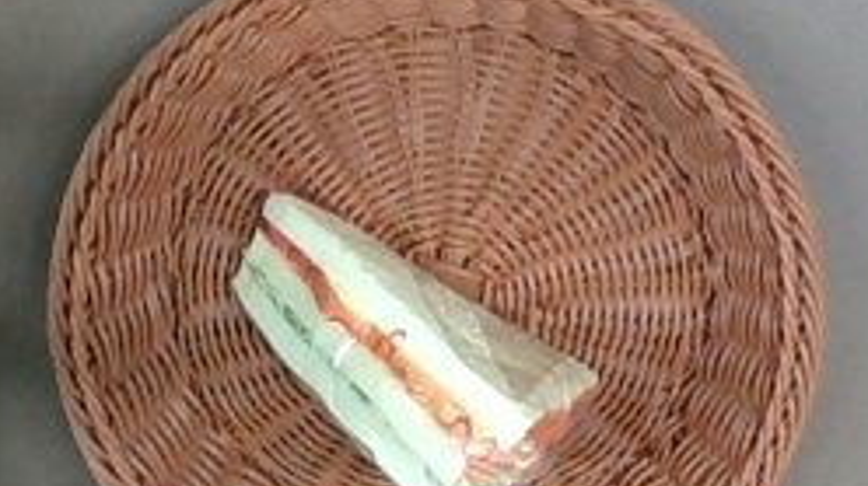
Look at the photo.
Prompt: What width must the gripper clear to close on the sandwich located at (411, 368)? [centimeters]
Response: around 6.4 centimeters

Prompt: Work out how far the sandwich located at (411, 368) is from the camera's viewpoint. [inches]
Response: around 18.8 inches

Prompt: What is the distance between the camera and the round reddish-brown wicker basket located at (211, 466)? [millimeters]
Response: around 560 millimeters

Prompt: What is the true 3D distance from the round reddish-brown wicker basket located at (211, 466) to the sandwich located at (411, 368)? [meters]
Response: around 0.134 meters

